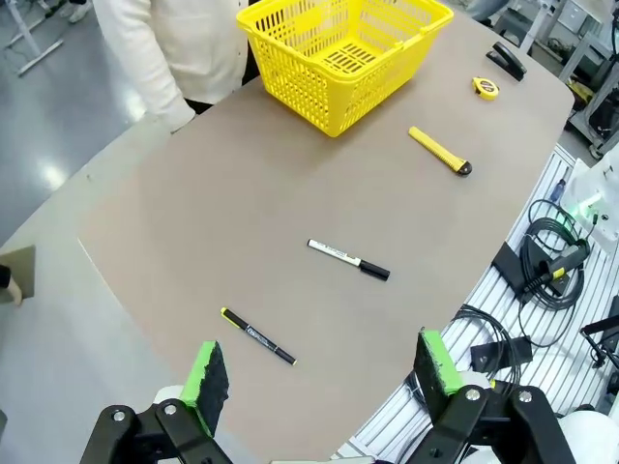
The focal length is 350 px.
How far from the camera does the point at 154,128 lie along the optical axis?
1724 mm

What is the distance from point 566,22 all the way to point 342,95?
308.3 centimetres

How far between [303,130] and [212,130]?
175 mm

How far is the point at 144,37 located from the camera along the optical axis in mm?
512

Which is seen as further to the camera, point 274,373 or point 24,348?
point 24,348

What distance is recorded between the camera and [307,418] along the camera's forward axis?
1.496ft

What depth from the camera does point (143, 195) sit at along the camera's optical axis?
0.569m

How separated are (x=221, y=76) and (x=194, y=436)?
783mm

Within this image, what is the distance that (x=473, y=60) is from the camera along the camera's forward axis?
75.4 centimetres

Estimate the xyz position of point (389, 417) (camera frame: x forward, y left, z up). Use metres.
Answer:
(0.590, -0.141, -0.319)

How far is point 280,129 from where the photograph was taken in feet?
2.072

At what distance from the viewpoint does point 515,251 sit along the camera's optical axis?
28.36 inches

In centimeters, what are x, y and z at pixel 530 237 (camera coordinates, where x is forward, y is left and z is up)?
(72.3, -51.7, 2.3)

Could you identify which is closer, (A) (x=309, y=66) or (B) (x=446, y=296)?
(A) (x=309, y=66)

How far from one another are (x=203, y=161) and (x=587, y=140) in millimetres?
2491

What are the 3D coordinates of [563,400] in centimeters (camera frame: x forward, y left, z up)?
(59.7, -57.0, -35.1)

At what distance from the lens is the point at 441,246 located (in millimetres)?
561

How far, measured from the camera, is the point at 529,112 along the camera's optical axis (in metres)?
0.701

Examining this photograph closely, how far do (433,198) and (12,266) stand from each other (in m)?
2.031

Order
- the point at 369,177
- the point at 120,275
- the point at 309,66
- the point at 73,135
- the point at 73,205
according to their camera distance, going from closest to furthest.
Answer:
the point at 309,66
the point at 120,275
the point at 369,177
the point at 73,205
the point at 73,135

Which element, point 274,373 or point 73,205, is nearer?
point 274,373

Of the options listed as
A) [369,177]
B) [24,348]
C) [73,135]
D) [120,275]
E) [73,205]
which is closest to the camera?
[120,275]

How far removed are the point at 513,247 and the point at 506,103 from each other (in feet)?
1.138
